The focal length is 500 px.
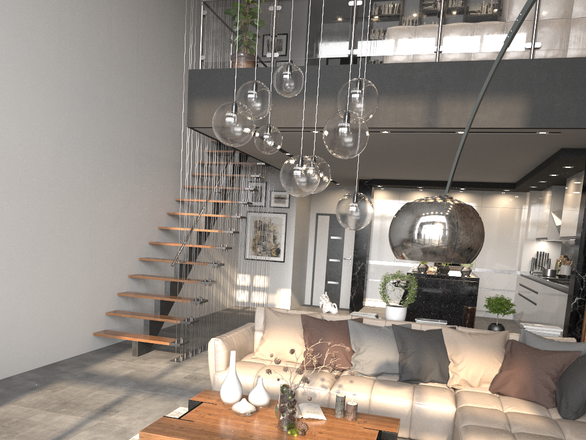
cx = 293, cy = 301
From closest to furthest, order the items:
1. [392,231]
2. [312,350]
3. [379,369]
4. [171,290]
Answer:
[392,231] → [312,350] → [379,369] → [171,290]

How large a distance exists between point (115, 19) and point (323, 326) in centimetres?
454

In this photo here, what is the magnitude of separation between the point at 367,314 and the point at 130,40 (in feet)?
14.9

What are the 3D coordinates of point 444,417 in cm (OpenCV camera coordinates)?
(115, 88, 379)

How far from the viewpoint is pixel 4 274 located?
477 centimetres

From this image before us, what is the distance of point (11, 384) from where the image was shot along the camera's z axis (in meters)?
4.73

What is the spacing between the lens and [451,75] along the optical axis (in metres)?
4.70

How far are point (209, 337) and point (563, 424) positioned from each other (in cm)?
498

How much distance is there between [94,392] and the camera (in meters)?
4.63

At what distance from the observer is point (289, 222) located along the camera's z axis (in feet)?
32.9

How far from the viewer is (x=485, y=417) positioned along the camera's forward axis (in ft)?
11.3

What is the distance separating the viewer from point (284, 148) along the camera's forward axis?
6446mm

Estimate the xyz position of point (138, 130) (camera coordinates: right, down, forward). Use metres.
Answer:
(-2.05, -2.25, 6.62)

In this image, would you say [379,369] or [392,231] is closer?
[392,231]

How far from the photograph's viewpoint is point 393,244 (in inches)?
67.3

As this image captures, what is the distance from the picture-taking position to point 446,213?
1.59 metres

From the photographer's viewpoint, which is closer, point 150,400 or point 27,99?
point 150,400

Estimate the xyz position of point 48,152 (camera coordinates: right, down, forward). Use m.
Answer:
(-2.52, -1.54, 5.16)

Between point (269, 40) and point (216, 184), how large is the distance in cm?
193

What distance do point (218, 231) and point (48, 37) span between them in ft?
9.76

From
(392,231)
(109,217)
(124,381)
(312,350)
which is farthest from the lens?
(109,217)

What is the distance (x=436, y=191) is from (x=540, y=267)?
227 cm

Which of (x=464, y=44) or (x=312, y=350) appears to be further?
(x=464, y=44)
